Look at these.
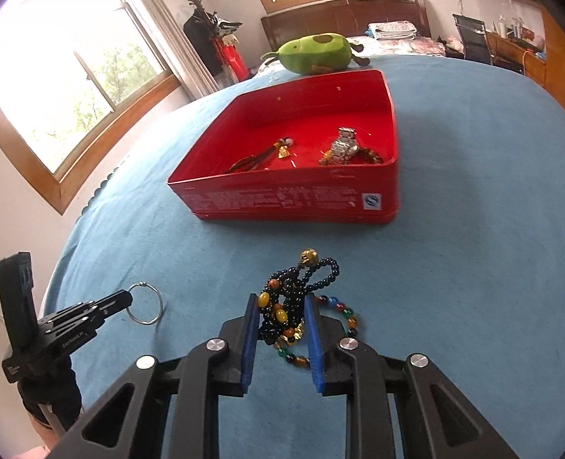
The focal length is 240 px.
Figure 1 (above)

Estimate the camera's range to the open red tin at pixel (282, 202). approx. 0.218 m
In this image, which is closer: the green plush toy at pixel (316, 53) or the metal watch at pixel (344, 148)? the metal watch
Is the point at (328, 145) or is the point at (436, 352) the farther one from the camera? the point at (328, 145)
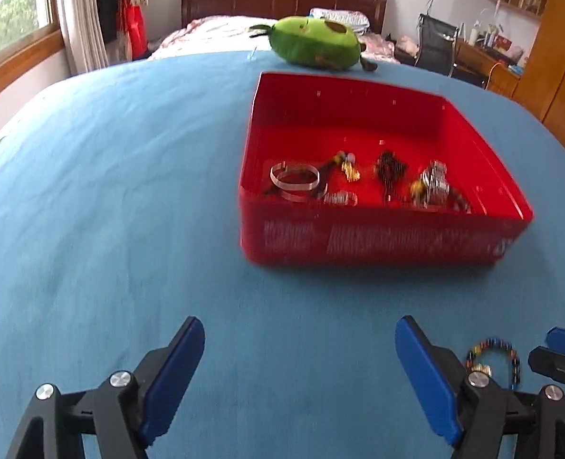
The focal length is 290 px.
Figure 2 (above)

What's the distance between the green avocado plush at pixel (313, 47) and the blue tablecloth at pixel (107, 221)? approx. 0.461 m
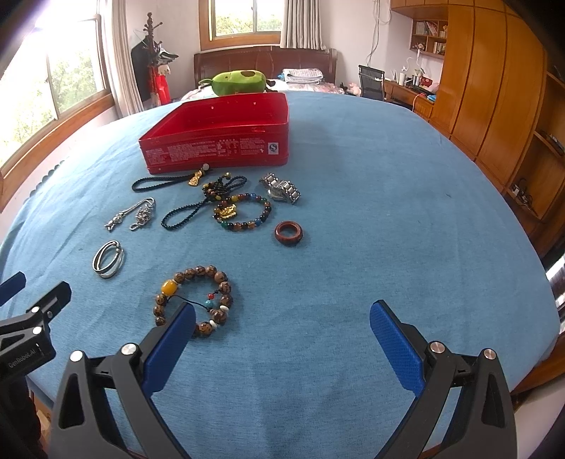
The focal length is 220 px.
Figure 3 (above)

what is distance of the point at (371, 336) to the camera approx. 0.167 m
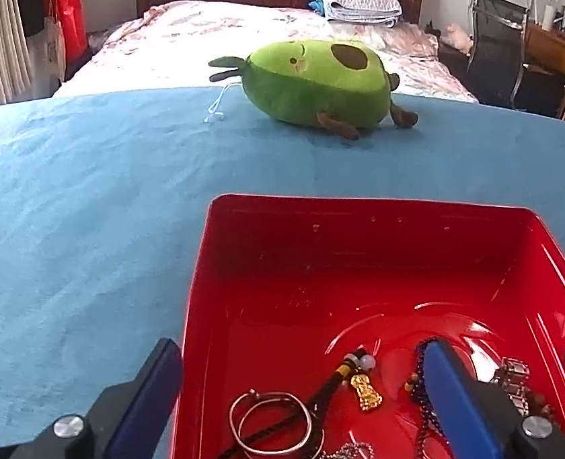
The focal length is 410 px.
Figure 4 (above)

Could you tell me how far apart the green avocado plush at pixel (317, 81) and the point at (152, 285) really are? approx. 0.293 m
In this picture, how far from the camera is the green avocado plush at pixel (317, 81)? approx. 0.451 m
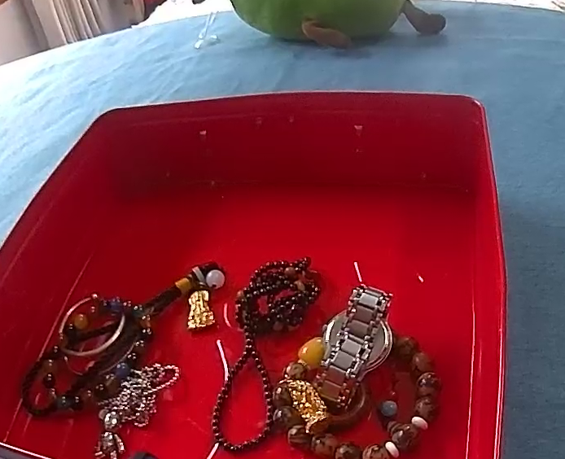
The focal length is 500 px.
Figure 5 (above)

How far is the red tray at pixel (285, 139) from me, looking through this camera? approx. 0.314 m
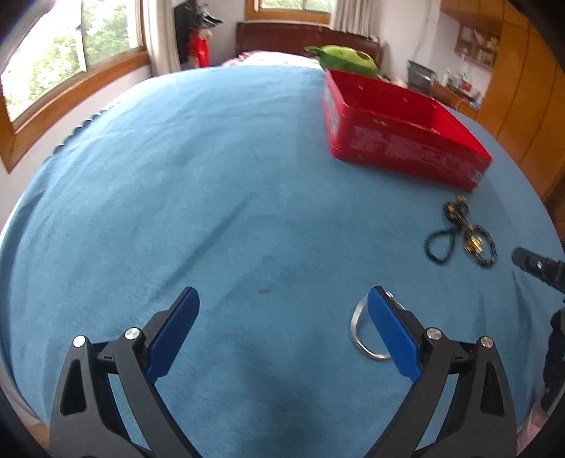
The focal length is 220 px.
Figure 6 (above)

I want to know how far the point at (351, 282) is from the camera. approx. 0.155 m
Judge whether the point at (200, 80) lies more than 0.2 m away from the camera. yes
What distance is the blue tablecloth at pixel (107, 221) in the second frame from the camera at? approx. 0.244 m
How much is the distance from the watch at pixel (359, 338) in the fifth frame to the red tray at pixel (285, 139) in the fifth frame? approx. 0.149 m
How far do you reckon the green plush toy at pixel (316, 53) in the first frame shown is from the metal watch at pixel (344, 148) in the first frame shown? approx. 0.380 m
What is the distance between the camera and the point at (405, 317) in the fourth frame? approx. 0.292 m
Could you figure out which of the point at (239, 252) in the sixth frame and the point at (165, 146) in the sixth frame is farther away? the point at (165, 146) in the sixth frame
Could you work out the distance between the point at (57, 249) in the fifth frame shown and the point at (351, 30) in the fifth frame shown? approx. 0.340 m
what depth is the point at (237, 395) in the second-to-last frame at approx. 0.232 m
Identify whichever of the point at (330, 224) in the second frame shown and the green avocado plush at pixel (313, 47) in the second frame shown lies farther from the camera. the green avocado plush at pixel (313, 47) in the second frame shown
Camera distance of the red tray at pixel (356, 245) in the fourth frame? approx. 0.308 m
